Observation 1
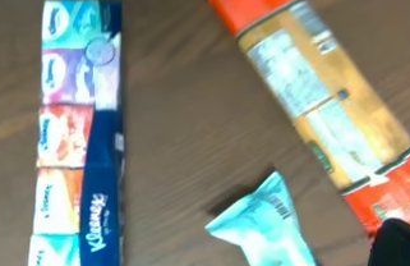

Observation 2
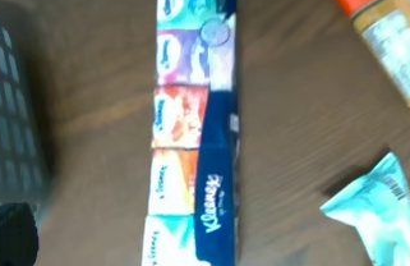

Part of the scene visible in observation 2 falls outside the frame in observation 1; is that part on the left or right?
left
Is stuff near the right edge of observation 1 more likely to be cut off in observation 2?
yes
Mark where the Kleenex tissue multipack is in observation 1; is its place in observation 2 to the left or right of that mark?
right
